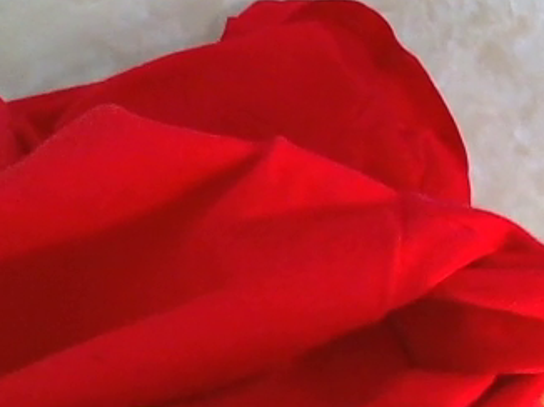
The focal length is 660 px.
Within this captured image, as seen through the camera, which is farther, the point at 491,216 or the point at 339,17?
the point at 339,17

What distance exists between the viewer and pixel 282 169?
4.85 inches

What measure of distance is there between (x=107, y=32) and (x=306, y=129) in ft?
0.377

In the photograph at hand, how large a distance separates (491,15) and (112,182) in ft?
1.346

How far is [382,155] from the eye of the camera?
350mm

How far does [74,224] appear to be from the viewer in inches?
5.15

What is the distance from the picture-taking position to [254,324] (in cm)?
10.3

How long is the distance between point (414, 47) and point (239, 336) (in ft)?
1.186

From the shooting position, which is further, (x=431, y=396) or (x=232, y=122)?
(x=232, y=122)

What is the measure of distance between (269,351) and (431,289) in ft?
0.091

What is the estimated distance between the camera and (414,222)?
10.8 cm

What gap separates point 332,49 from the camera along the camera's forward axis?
35.5 cm

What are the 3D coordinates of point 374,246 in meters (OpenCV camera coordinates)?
(0.017, 0.007, 0.106)

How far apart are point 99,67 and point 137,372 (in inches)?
10.41

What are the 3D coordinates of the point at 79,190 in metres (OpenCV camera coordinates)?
(-0.037, -0.002, 0.130)

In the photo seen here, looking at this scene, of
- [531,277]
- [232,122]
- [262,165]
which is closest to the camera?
[531,277]

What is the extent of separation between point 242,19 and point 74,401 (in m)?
0.298

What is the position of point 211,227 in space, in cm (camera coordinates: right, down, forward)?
(-1.1, 0.4, 12.4)

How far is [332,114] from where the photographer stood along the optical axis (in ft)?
1.139

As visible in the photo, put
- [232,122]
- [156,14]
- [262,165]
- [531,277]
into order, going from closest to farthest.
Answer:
[531,277]
[262,165]
[232,122]
[156,14]

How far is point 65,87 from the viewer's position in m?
0.331

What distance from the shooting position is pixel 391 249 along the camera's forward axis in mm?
105

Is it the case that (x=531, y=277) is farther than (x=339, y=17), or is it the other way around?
(x=339, y=17)
